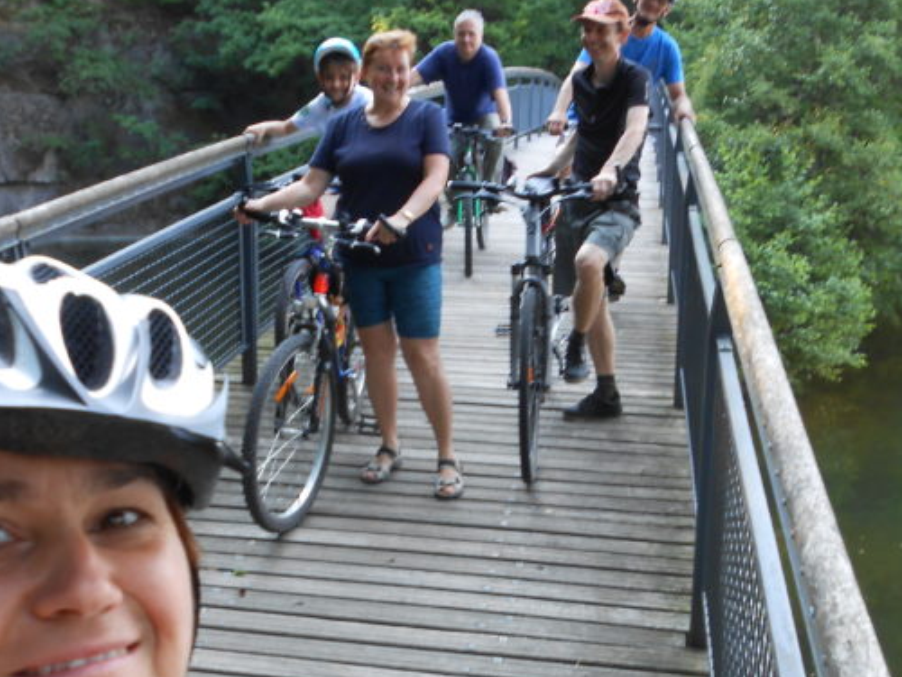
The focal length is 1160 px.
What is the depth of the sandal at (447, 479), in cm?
422.9
